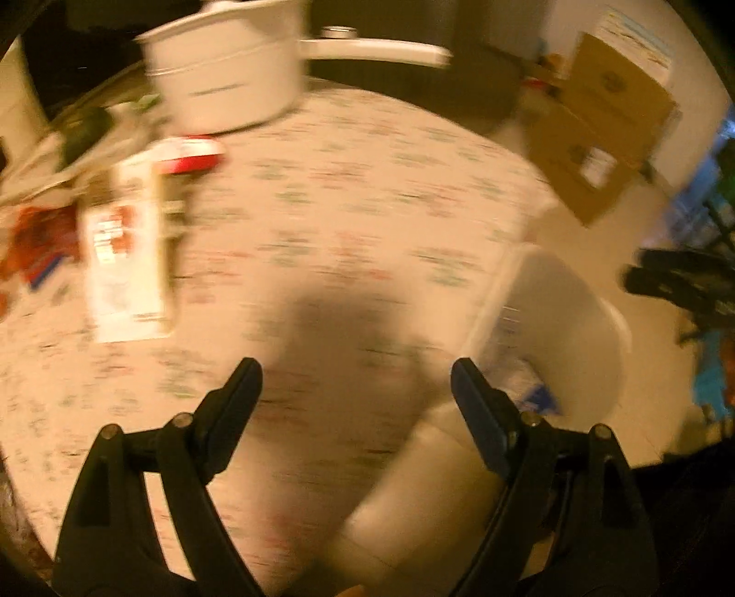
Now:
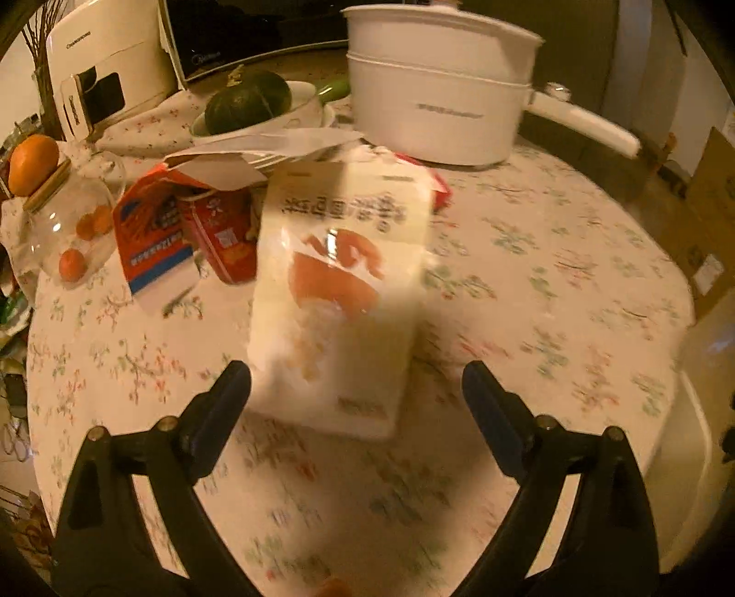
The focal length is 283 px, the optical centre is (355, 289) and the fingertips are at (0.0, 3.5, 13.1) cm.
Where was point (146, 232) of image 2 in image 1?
[31, 250]
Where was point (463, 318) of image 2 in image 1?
[215, 240]
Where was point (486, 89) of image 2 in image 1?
[242, 60]
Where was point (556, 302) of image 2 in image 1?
[306, 206]
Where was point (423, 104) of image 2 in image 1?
[198, 92]
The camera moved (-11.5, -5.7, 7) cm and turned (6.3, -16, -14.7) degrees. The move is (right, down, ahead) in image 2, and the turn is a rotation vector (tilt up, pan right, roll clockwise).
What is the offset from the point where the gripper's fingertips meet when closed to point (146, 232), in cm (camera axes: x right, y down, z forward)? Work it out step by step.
Match in image 1: (31, 250)
Lens distortion: too large to triangulate
Depth by eye: about 15.2 cm
Right of the camera: about -14.4 cm
Down from the camera: about -3.9 cm
Offset = (right, down, depth) - fingertips = (-14.4, -3.9, 15.2) - (0.0, 3.5, 13.1) = (-14.4, -7.4, 2.1) cm
Would the fingertips close on that exact spot? no
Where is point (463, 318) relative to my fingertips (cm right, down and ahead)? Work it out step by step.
Match in image 1: (215, 240)
Lens distortion: too large to triangulate
Depth by eye: about 17.8 cm
Right of the camera: about 7.2 cm
Down from the camera: about 1.9 cm
Offset = (right, down, depth) - fingertips = (7.2, 1.9, 17.8) - (0.0, 3.5, 13.1) = (7.2, -1.6, 4.7) cm
Would the fingertips close on that exact spot? no
